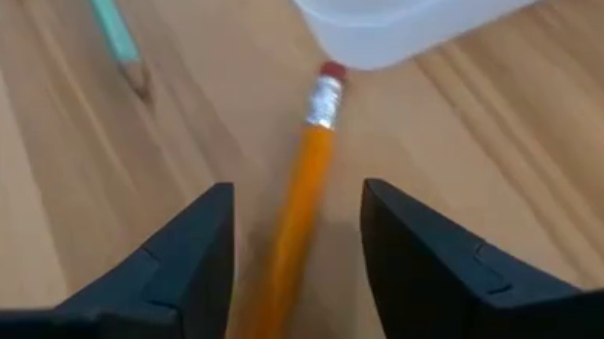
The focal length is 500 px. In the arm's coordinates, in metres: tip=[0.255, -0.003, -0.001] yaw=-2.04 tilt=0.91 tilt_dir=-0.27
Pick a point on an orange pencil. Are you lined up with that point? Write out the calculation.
Orange pencil: at (304, 170)
Spot straight below the gripper: (303, 220)
Gap right in the image: about 0.001 m
Gap up in the image: about 0.013 m
Image right, in the arm's axes = (cos(yaw), sin(yaw)) = (cos(-2.04), sin(-2.04)) = (-0.452, -0.892)
Image up, in the arm's axes = (-sin(yaw), cos(yaw)) = (0.892, -0.452)
Move = gap right * image right + gap up * image up = 0.001 * (-0.452, -0.892) + 0.013 * (0.892, -0.452) = (0.011, -0.007) m
Goal = tip + move = (0.255, -0.003) + (0.011, -0.007) = (0.266, -0.010) m
Length of the move = sqrt(0.011^2 + (-0.007)^2) = 0.013 m
Lined up (within 0.02 m)? 0.013 < 0.02, so yes
